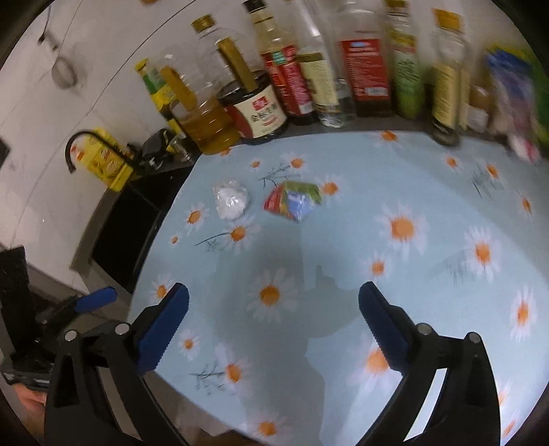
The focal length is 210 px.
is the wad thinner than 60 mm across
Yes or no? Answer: Yes
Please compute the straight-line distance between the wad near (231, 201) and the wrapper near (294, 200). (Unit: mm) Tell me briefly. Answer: Just about 80 mm.
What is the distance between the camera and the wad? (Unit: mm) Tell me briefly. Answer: Looks like 265 mm.
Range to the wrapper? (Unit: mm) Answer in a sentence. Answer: The camera is 242 mm from the wrapper.
